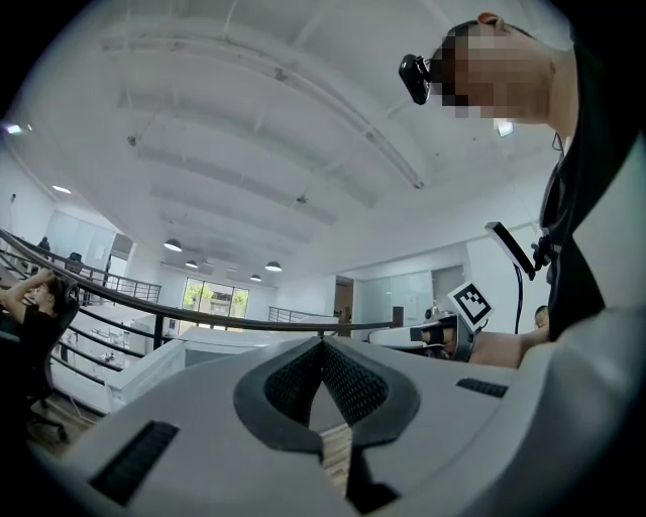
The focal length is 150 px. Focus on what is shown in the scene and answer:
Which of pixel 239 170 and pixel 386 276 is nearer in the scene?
pixel 239 170

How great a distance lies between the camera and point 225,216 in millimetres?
4355

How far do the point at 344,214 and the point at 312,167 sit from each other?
1986 mm

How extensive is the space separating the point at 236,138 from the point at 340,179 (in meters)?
2.185

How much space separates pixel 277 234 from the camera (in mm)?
5486

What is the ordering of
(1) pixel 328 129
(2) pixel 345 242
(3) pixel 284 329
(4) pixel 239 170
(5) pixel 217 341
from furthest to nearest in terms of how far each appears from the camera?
(2) pixel 345 242, (4) pixel 239 170, (1) pixel 328 129, (3) pixel 284 329, (5) pixel 217 341

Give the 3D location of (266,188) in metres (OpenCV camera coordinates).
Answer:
(-1.445, -1.874, 3.640)

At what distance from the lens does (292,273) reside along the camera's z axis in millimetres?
6379

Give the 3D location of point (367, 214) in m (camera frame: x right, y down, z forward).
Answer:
(1.174, -1.186, 3.792)

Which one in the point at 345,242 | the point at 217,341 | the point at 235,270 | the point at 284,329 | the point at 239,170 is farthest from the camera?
the point at 235,270

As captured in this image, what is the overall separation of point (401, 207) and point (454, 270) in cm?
254.2

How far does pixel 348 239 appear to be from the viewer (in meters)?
4.172

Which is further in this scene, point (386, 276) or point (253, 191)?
point (386, 276)

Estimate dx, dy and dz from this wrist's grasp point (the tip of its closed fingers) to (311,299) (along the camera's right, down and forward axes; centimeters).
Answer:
(-42.7, 141.2, 549.3)

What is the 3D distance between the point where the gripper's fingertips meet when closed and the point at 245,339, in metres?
0.730

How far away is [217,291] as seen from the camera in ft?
21.289

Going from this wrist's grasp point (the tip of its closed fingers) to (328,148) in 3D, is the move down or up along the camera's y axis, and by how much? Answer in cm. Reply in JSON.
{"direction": "up", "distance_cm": 211.0}

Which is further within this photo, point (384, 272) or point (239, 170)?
point (384, 272)

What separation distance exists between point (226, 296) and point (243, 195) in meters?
5.177

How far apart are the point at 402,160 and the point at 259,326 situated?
3.123 meters

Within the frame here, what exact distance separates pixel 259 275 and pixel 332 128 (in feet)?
23.190

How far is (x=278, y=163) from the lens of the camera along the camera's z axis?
2.888m

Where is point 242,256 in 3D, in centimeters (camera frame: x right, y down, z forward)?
(-393.8, -16.2, 705.9)

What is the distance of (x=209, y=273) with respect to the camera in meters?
6.360

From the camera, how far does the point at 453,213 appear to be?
2156mm

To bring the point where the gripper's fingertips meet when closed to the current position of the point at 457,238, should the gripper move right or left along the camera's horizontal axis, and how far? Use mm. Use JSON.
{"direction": "right", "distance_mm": 2243}

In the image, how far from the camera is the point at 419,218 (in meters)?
2.680
